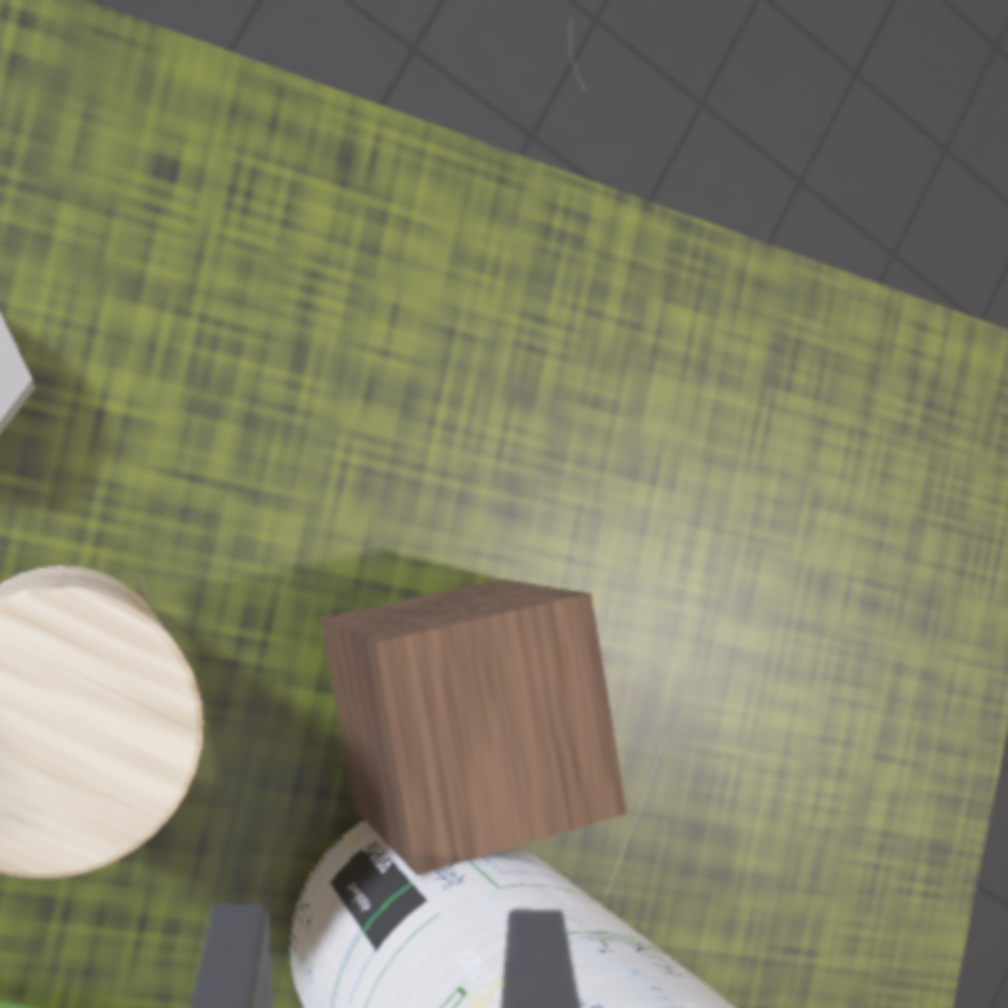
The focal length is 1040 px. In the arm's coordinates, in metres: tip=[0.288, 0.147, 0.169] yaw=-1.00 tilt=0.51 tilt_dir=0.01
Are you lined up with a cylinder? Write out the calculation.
Cylinder: at (50, 726)
Spot straight below the gripper: (219, 721)
Error right in the image ≈ -0.037 m
Error up in the image ≈ 0.014 m
Image right, in the arm's axes = (cos(yaw), sin(yaw)) = (cos(-1.00), sin(-1.00)) = (0.540, -0.841)
Image up, in the arm's axes = (-sin(yaw), cos(yaw)) = (0.841, 0.540)
Move = error right × image right + error up × image up = -0.037 × (0.540, -0.841) + 0.014 × (0.841, 0.540) = (-0.008, 0.039) m
Goal = tip + move = (0.288, 0.147) + (-0.008, 0.039) = (0.280, 0.186) m
Length of the move = √((-0.008)² + 0.039²) = 0.040 m
Lined up (within 0.02 m)? 0.040 ≥ 0.02, so no
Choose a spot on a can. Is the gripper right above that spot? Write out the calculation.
Can: at (438, 973)
Spot straight below the gripper: (219, 721)
Error right in the image ≈ 0.028 m
Error up in the image ≈ -0.030 m
Image right, in the arm's axes = (cos(yaw), sin(yaw)) = (cos(-1.00), sin(-1.00)) = (0.540, -0.841)
Image up, in the arm's axes = (-sin(yaw), cos(yaw)) = (0.841, 0.540)
Move = error right × image right + error up × image up = 0.028 × (0.540, -0.841) + (-0.030) × (0.841, 0.540) = (-0.010, -0.040) m
Goal = tip + move = (0.288, 0.147) + (-0.010, -0.040) = (0.278, 0.107) m
Length of the move = √((-0.010)² + (-0.040)²) = 0.041 m
Lined up (within 0.02 m)? 0.041 ≥ 0.02, so no
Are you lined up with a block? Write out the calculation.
Block: at (474, 719)
Spot straight below the gripper: (219, 721)
Error right in the image ≈ 0.047 m
Error up in the image ≈ 0.008 m
Image right, in the arm's axes = (cos(yaw), sin(yaw)) = (cos(-1.00), sin(-1.00)) = (0.540, -0.841)
Image up, in the arm's axes = (-sin(yaw), cos(yaw)) = (0.841, 0.540)
Move = error right × image right + error up × image up = 0.047 × (0.540, -0.841) + 0.008 × (0.841, 0.540) = (0.032, -0.035) m
Goal = tip + move = (0.288, 0.147) + (0.032, -0.035) = (0.320, 0.112) m
Length of the move = √(0.032² + (-0.035)²) = 0.047 m
Lined up (within 0.02 m)? 0.047 ≥ 0.02, so no
